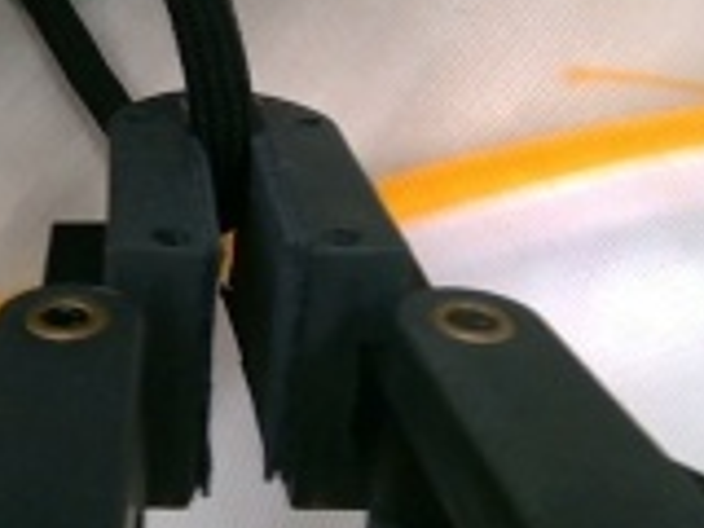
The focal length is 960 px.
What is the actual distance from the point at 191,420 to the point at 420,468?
0.02 metres

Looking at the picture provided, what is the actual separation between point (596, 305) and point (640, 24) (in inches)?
1.63

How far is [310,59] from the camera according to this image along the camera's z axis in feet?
0.43

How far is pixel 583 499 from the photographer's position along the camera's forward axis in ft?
0.19

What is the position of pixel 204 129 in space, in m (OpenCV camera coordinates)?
(-0.014, -0.013, 0.092)

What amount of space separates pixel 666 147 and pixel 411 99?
0.112ft

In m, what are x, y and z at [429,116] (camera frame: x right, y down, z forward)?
(0.010, -0.020, 0.133)

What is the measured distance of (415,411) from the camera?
2.74 inches

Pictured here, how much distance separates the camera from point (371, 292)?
7.8cm

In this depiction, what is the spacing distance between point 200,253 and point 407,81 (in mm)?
66

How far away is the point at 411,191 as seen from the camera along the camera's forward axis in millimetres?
130

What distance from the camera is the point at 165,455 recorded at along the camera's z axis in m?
0.08

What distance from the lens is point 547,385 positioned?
0.07 meters

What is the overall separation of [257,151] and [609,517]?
4.9cm

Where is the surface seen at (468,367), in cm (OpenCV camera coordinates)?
(0.7, 0.7, 6.8)

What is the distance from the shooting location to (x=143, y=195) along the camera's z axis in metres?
0.08

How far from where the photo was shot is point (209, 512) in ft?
0.38
